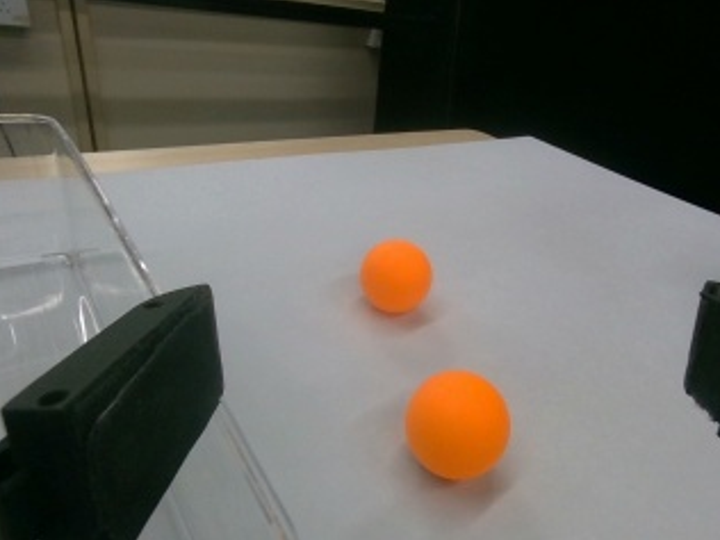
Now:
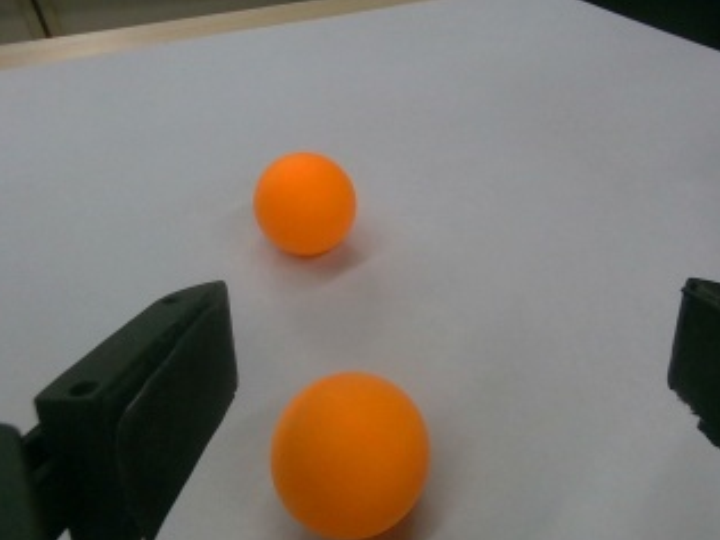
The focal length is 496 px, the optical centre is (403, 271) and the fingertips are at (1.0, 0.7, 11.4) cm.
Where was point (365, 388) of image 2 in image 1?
[470, 379]
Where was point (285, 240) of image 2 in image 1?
[382, 300]
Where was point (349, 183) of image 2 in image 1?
[429, 263]
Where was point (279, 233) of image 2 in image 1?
[378, 295]
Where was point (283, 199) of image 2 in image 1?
[385, 270]
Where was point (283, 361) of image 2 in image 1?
[384, 381]
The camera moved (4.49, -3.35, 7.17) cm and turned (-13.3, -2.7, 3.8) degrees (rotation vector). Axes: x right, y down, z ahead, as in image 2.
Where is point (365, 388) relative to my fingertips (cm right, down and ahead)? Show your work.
Same point in image 1: (470, 379)
Lens distortion: small
Corrected for the turn = (470, 379) rotated by (13.3, 2.7, -3.8) degrees = (495, 257)
Shift in y = 257 - 388 = -131 px
Pixels from centre = 257 - 271 = -14 px
Depth = (focal length * move down - pixels from centre * move ahead) / shift = (496 * (-3.35) - (-14) * 7.17) / (-131) = (-1661.6 - (-100.38)) / (-131) = -1561.22 / (-131) = 11.9 cm
Right of the camera = (x - centre x) * depth / focal length = (365 - 403) * 11.9 / 496 = -0.9 cm
Down from the camera = (y - centre y) * depth / focal length = (388 - 271) * 11.9 / 496 = 2.8 cm
Offset = (right, down, depth) - fingertips = (-0.9, 2.8, 11.9) - (1.0, 0.7, 11.4) = (-1.9, 2.1, 0.5) cm
Would closing now pinch that exact spot? no
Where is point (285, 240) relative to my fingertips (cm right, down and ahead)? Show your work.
Same point in image 1: (382, 300)
Lens distortion: small
Corrected for the turn = (382, 300) rotated by (13.3, 2.7, -3.8) degrees = (403, 185)
Shift in x = 403 - 285 = 118 px
Pixels from centre = 403 - 403 = 0 px
Depth = (focal length * move right - pixels from centre * move ahead) / shift = (496 * 4.49 - 0 * 7.17) / 118 = (2227.04 - 0) / 118 = 2227.04 / 118 = 18.9 cm
Right of the camera = (x - centre x) * depth / focal length = (285 - 403) * 18.9 / 496 = -4.5 cm
Down from the camera = (y - centre y) * depth / focal length = (240 - 271) * 18.9 / 496 = -1.2 cm
Offset = (right, down, depth) - fingertips = (-4.5, -1.2, 18.9) - (1.0, 0.7, 11.4) = (-5.5, -1.9, 7.5) cm
Would closing now pinch that exact spot? no
